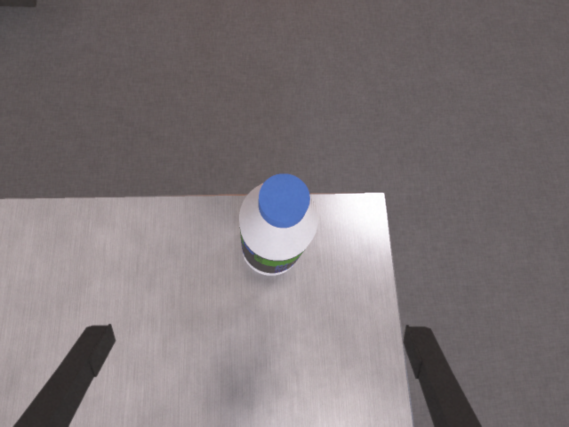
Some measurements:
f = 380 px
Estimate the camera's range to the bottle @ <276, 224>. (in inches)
approximately 8.8 inches

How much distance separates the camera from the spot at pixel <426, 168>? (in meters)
approximately 1.127 meters

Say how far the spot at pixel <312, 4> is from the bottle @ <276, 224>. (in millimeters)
approximately 1250 millimeters

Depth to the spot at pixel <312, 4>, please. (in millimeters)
approximately 1260 millimeters

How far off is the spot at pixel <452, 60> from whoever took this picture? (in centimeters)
approximately 124.7 centimeters

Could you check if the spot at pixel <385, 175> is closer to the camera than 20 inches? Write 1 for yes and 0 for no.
0

